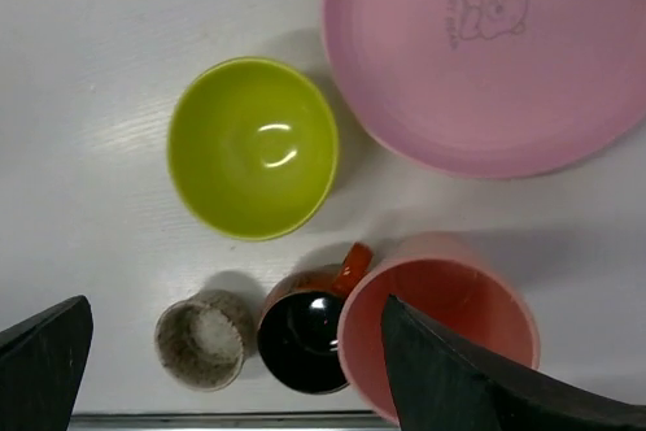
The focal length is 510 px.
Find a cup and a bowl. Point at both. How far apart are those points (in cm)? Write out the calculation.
Cup: pixel (432, 270), depth ≈ 34.4 cm
Bowl: pixel (254, 140), depth ≈ 34.8 cm
Offset in the image plane ≈ 14.9 cm
Depth offset = 34.8 − 34.4 = 0.4 cm
Total distance = √(offset in the image plane² + depth offset²) = √(14.9² + 0.4²) = 14.9 cm
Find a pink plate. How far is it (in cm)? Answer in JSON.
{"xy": [488, 56], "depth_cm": 30.6}
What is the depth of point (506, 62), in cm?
30.3
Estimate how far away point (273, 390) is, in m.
0.406
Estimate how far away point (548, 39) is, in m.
0.294
